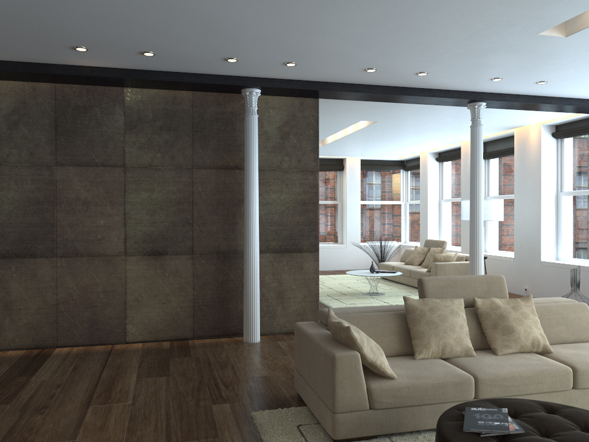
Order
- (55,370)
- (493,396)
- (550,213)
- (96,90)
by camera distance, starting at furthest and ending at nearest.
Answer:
(550,213) → (96,90) → (55,370) → (493,396)

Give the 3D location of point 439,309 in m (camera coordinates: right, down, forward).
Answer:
(1.11, 0.68, 3.90)

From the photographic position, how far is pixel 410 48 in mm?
4732

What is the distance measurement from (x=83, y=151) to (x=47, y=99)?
2.16 feet

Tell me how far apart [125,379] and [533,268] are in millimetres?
7198

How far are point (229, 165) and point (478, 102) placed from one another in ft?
10.7

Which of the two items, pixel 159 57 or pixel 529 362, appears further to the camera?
pixel 159 57

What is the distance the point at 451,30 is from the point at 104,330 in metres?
4.68

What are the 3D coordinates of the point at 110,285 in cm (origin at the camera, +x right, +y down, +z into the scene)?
(-207, 73, 574)

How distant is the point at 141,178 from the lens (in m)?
5.81

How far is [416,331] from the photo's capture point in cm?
381

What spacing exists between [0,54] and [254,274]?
3.36 m

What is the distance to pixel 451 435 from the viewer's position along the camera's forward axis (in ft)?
8.31

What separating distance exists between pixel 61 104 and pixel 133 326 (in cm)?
258

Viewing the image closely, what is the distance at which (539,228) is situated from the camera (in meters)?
8.76

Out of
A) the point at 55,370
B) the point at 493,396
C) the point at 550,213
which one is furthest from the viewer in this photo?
the point at 550,213

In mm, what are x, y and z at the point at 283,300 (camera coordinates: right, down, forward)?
(-137, 966, 6229)

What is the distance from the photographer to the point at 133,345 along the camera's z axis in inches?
226

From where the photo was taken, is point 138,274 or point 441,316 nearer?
point 441,316

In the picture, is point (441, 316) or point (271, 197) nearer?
point (441, 316)

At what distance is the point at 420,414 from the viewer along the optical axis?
3317mm

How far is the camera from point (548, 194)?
28.7 ft

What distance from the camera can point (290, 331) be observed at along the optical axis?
20.5 feet
